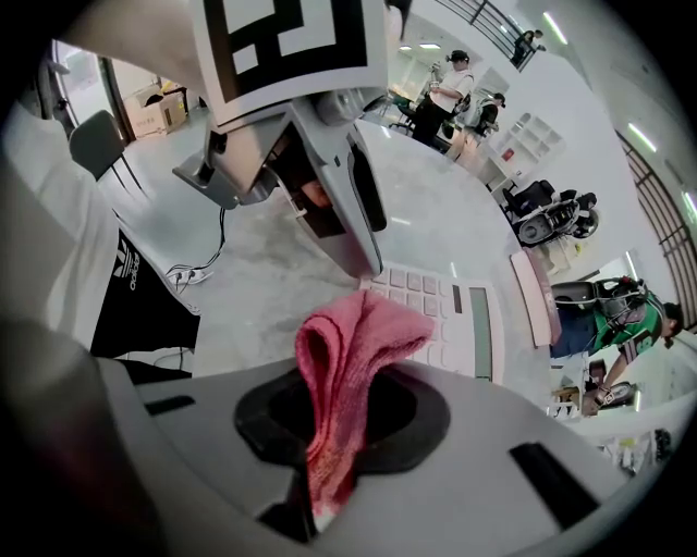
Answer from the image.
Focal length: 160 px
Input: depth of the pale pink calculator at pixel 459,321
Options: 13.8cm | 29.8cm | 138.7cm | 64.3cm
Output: 13.8cm
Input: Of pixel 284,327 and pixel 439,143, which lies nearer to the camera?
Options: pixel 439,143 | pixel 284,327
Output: pixel 284,327
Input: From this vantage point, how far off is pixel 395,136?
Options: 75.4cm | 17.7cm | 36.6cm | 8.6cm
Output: 36.6cm
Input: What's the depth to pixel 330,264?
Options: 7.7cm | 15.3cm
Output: 15.3cm
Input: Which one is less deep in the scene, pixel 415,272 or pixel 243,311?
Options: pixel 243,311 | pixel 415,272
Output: pixel 243,311
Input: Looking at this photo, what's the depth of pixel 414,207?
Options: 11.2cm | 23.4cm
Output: 23.4cm
